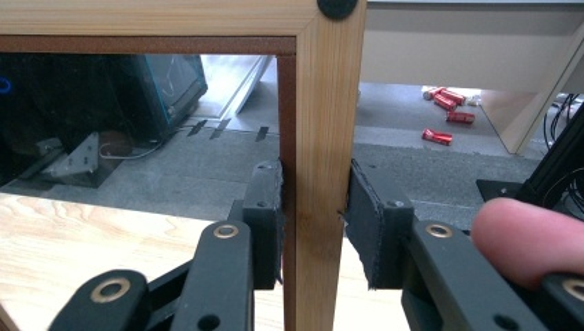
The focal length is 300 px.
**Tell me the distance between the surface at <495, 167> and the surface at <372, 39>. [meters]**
0.85

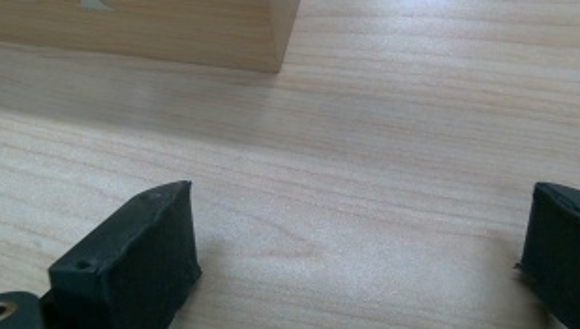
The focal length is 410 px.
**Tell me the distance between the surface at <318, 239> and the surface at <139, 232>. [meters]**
0.05

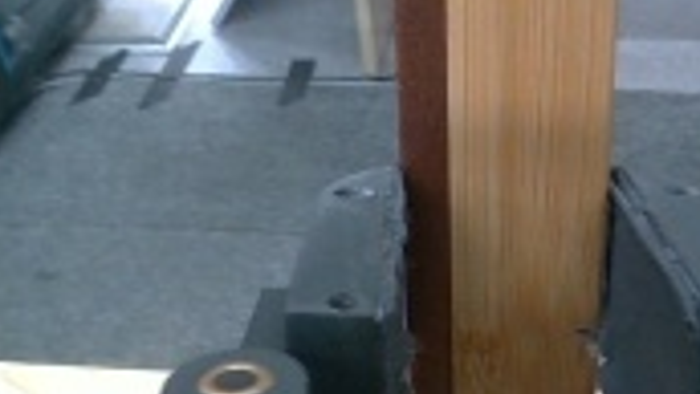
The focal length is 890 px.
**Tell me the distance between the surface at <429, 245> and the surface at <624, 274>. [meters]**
0.02

